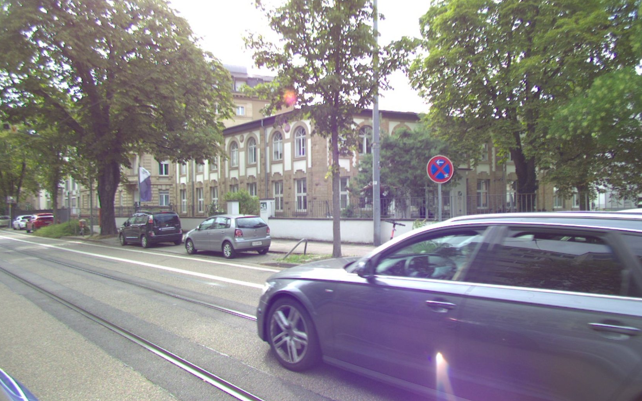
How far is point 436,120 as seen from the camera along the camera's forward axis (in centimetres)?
2097

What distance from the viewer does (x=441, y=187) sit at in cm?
1915

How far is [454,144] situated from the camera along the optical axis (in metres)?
20.4

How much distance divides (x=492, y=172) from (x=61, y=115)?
29027mm

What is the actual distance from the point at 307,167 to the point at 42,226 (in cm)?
2387

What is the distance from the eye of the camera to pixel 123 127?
20.8m

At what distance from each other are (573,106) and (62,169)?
3362 cm

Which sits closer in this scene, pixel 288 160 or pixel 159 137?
pixel 159 137

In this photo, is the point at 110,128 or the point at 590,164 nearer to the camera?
the point at 590,164

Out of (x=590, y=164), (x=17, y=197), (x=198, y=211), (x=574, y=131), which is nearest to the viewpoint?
(x=574, y=131)

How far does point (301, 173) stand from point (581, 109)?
53.5 ft

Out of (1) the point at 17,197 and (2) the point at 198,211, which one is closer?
(2) the point at 198,211

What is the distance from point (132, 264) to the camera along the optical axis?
11.7 meters

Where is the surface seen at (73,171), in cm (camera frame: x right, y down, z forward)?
(-2064, -235, 3323)

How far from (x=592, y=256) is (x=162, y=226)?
17.6m

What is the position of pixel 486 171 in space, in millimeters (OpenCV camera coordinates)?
(12857, -2217, 29828)

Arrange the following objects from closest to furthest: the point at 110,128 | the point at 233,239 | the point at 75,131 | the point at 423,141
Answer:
1. the point at 233,239
2. the point at 423,141
3. the point at 110,128
4. the point at 75,131

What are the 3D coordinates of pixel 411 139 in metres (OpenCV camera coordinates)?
(4.81, -3.15, 20.51)

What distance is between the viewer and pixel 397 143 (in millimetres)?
20826

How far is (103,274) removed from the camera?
388 inches

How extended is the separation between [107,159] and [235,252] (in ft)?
44.7

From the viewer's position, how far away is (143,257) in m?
14.0

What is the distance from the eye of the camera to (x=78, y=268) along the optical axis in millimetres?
11352
